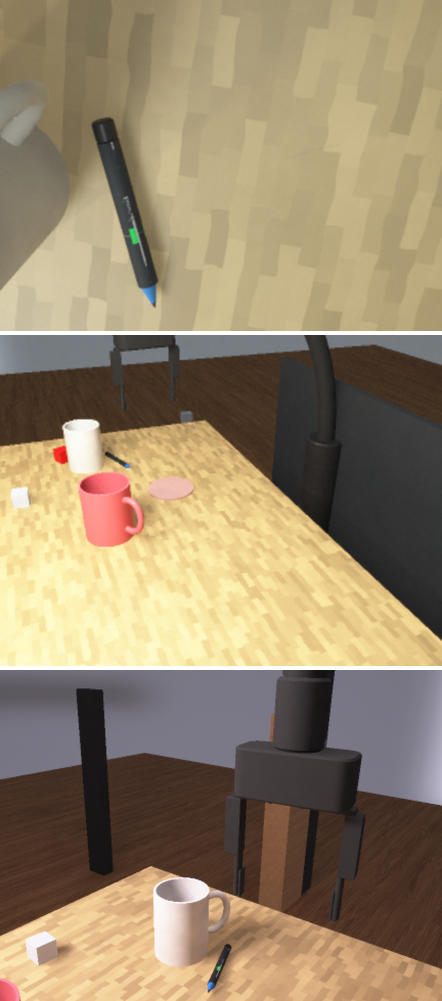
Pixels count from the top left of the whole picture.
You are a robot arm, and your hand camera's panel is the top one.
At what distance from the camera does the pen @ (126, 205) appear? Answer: 10.8 inches.
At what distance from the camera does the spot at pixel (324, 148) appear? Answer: 10.4 inches.
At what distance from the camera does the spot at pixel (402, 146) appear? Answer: 10.2 inches.
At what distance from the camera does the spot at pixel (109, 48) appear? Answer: 10.2 inches.
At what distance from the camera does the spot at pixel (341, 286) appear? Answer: 11.3 inches.
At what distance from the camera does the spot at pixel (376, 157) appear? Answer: 10.4 inches.
